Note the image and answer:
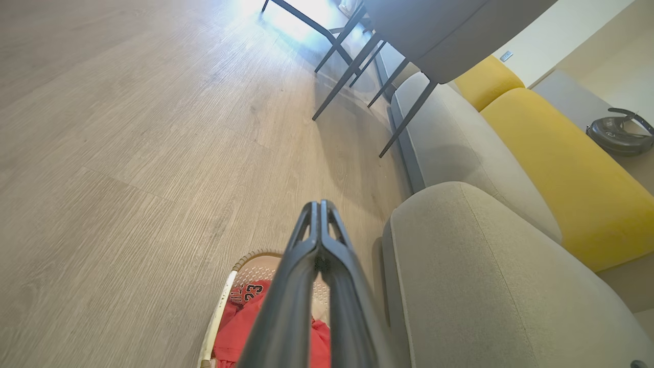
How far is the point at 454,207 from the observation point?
0.603m

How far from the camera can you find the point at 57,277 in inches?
13.93

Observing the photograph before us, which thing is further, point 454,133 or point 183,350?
point 454,133

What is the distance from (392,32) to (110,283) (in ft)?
3.384

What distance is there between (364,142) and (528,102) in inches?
48.03

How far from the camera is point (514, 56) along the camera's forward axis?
7.518ft

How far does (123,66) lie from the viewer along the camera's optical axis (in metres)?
0.697

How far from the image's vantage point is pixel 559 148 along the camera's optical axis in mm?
1362

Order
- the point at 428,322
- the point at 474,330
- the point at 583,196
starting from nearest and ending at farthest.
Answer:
the point at 474,330, the point at 428,322, the point at 583,196

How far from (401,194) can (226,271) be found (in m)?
0.838

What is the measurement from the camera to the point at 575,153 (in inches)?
51.98

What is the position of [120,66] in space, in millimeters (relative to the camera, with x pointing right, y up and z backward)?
(-581, 310, -691)

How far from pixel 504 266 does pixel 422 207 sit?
0.235 m

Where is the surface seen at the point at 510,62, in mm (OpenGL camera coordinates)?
(1774, 1076, -2311)

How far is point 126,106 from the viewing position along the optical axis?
0.627 m

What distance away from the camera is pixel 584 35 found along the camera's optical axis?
1.890 meters

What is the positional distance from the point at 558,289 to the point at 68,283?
0.872 metres

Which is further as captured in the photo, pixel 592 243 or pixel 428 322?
pixel 592 243

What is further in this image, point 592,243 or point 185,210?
point 592,243

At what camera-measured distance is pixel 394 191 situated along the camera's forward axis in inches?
43.93

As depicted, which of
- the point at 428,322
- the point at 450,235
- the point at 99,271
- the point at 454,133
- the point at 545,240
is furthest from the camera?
the point at 454,133

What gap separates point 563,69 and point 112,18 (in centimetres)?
310.8

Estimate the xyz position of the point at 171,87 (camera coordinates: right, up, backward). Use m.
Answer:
(-0.468, 0.270, -0.754)
